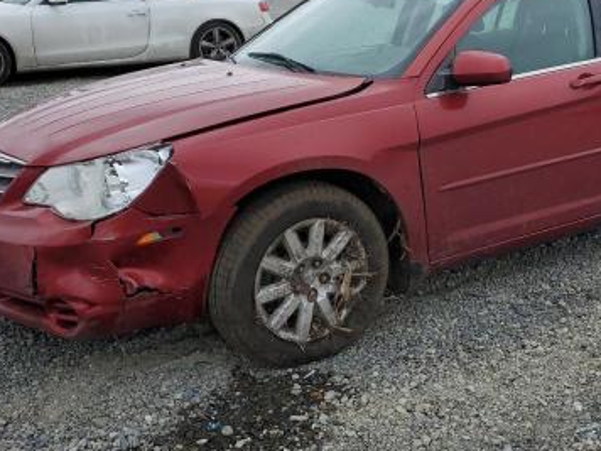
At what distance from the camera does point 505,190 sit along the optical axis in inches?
162

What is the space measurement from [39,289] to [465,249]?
176 cm

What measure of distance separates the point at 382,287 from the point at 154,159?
1070 millimetres

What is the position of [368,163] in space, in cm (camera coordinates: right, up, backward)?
(27, 25, -372)

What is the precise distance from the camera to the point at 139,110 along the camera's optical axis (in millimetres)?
3775

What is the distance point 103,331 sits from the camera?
3521mm

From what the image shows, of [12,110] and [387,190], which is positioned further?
[12,110]

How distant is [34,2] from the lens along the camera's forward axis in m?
11.5

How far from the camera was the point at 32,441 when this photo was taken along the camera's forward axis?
3395mm

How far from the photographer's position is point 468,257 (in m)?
4.12

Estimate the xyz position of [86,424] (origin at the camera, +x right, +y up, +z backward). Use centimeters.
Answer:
(-75, -70, -348)

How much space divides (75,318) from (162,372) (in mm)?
492

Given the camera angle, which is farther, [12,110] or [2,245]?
[12,110]

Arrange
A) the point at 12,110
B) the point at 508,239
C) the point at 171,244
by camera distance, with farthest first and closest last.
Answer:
1. the point at 12,110
2. the point at 508,239
3. the point at 171,244

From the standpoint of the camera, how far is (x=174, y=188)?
3428 millimetres

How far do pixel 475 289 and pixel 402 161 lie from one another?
0.98 metres

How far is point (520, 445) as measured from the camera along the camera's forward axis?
3.16 metres

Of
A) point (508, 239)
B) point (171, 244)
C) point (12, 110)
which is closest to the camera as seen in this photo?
point (171, 244)

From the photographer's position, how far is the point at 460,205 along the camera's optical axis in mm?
4007

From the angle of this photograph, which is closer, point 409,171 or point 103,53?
point 409,171

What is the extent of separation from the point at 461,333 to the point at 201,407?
1.18m

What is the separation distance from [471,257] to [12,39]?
8.63 meters

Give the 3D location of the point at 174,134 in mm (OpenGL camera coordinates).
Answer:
(-462, 338, -3515)
